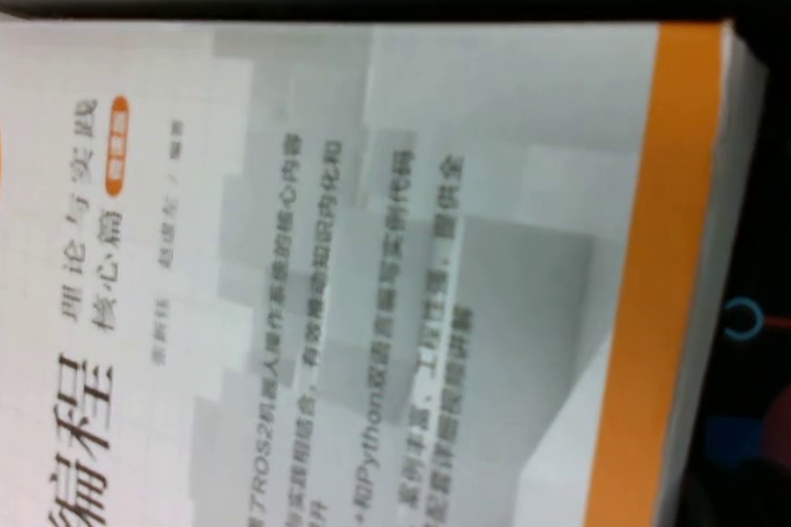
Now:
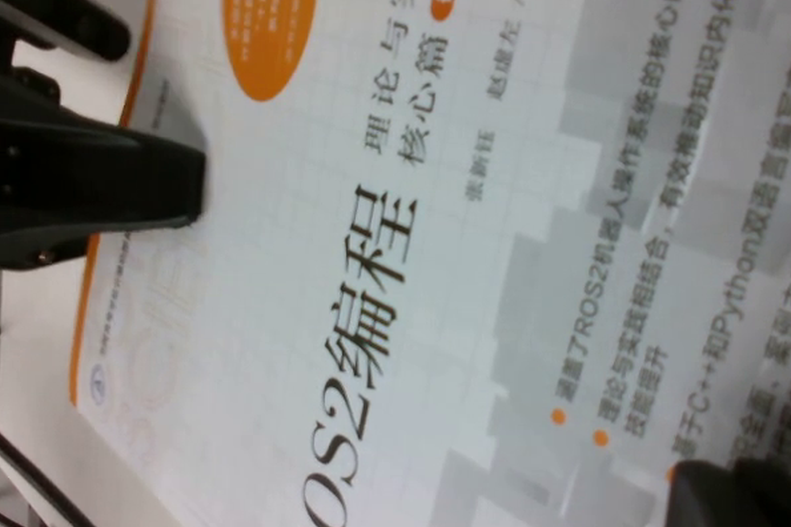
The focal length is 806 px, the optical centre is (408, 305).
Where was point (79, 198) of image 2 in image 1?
out of view
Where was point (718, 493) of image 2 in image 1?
on the gripper
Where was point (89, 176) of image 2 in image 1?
out of view
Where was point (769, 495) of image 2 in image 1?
on the gripper
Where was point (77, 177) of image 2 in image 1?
out of view
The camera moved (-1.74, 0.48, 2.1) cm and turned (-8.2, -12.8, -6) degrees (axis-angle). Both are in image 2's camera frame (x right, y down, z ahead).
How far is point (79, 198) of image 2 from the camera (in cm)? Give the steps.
Same point in image 1: out of view, so can't triangulate
Depth by eye ≈ 22.3 cm
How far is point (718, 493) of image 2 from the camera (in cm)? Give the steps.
Same point in image 1: it moves with the camera, so can't triangulate
Depth by eye ≈ 10.2 cm
